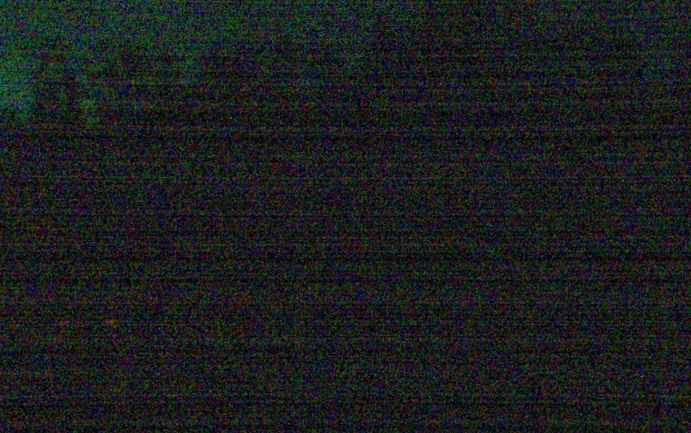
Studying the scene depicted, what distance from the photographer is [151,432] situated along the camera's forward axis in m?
8.19

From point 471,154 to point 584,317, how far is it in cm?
3777

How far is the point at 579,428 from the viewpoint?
27.7ft

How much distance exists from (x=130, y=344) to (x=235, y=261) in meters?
42.5

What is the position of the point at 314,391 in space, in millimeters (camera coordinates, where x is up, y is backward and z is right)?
(-2550, -11619, -469)

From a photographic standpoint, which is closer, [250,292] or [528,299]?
[528,299]

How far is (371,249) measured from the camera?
169 feet

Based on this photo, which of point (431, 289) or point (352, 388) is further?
point (431, 289)

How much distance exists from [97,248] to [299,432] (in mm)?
58077

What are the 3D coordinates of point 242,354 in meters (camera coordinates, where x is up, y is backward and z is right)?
(-2.88, -16.72, -2.25)

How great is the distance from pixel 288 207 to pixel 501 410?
51.2m

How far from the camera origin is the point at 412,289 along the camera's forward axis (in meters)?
23.3

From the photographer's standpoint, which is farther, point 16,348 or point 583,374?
point 16,348

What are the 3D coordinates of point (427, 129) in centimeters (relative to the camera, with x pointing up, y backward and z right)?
(597, -5673, 597)

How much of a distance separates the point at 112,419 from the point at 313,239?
45.5m

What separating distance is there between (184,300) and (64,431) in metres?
61.2

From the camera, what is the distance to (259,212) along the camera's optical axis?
61.2 meters

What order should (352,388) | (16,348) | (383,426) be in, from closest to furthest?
(383,426) → (352,388) → (16,348)

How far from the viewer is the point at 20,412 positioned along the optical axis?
9.66m

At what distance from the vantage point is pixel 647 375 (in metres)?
12.2

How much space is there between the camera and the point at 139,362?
16.3m

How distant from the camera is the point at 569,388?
12183 mm

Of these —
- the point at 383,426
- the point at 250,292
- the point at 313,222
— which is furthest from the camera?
the point at 250,292
